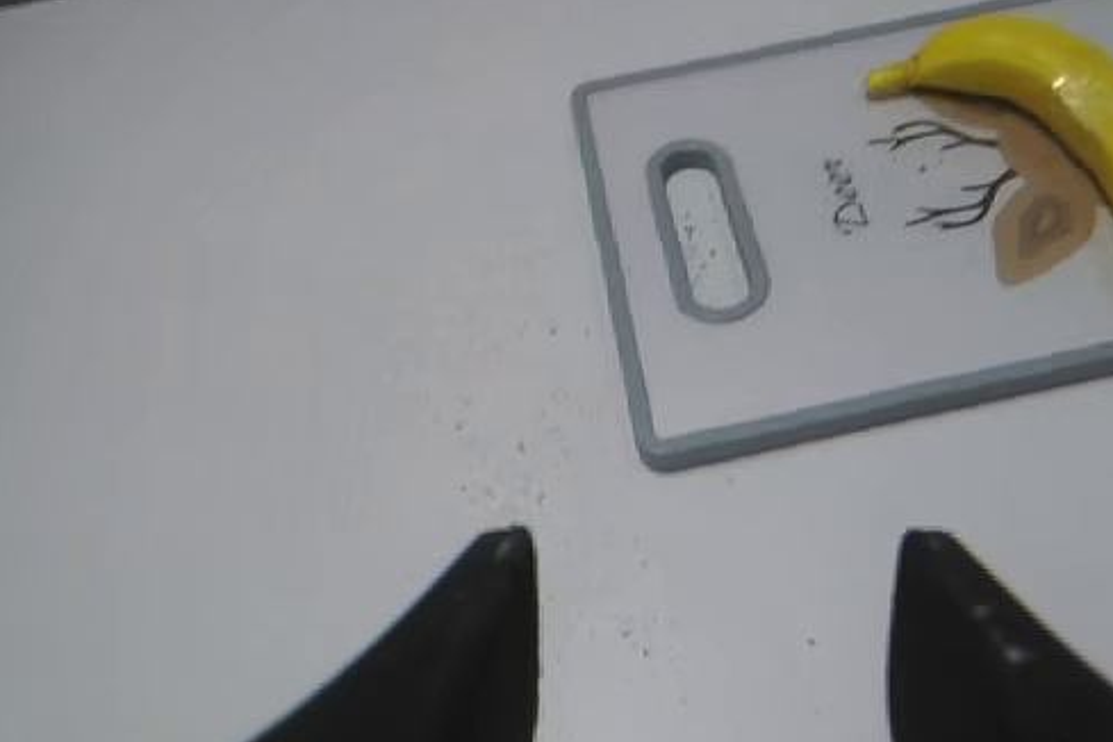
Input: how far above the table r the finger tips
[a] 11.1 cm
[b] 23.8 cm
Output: b
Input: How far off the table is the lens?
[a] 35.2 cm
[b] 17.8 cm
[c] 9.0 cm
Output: a
